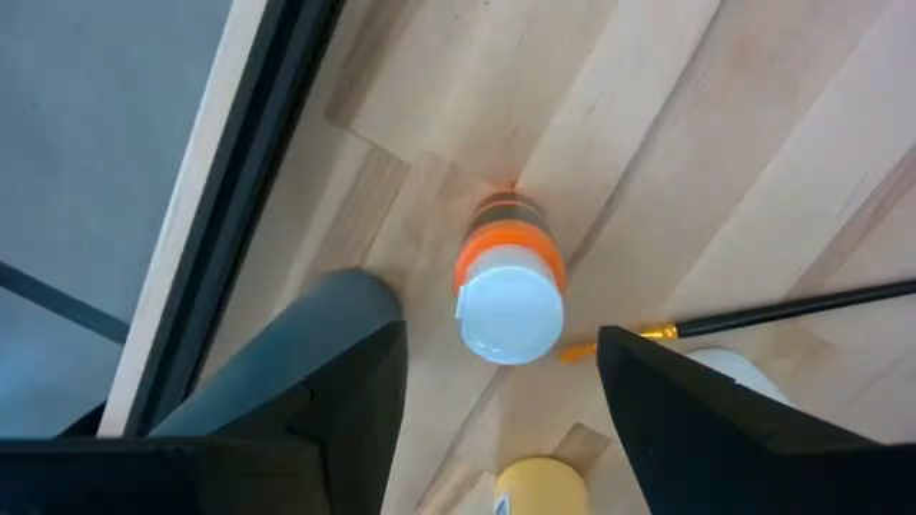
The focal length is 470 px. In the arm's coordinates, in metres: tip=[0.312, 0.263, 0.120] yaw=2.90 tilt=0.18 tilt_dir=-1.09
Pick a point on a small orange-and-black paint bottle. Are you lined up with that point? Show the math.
Small orange-and-black paint bottle: at (505, 286)
Going straight down, the gripper lands at: (505, 333)
Error right in the picture ≈ 0.000 m
Error up in the picture ≈ 0.012 m
Picture right, in the arm's axes = (cos(yaw), sin(yaw)) = (cos(2.90), sin(2.90)) = (-0.971, 0.239)
Picture up, in the arm's axes = (-sin(yaw), cos(yaw)) = (-0.239, -0.971)
Move = error right * picture right + error up * picture up = 0.000 * (-0.971, 0.239) + 0.012 * (-0.239, -0.971) = (-0.003, -0.012) m
Target = tip + move = (0.312, 0.263) + (-0.003, -0.012) = (0.309, 0.251) m
Distance to move = sqrt((-0.003)^2 + (-0.012)^2) = 0.012 m
Lined up (within 0.02 m)? 0.012 < 0.02, so yes
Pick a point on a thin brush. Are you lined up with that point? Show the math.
Thin brush: at (759, 311)
Going straight down, the gripper lands at: (505, 333)
Error right in the picture ≈ 0.112 m
Error up in the picture ≈ -0.026 m, ignoring height (the point only appears above the landing spot because of the viewpoint)
Picture right, in the arm's axes = (cos(yaw), sin(yaw)) = (cos(2.90), sin(2.90)) = (-0.971, 0.239)
Picture up, in the arm's axes = (-sin(yaw), cos(yaw)) = (-0.239, -0.971)
Move = error right * picture right + error up * picture up = 0.112 * (-0.971, 0.239) + (-0.026) * (-0.239, -0.971) = (-0.103, 0.052) m
Target = tip + move = (0.312, 0.263) + (-0.103, 0.052) = (0.209, 0.315) m
Distance to move = sqrt((-0.103)^2 + 0.052^2) = 0.115 m
Lined up (within 0.02 m)? 0.115 >= 0.02, so no
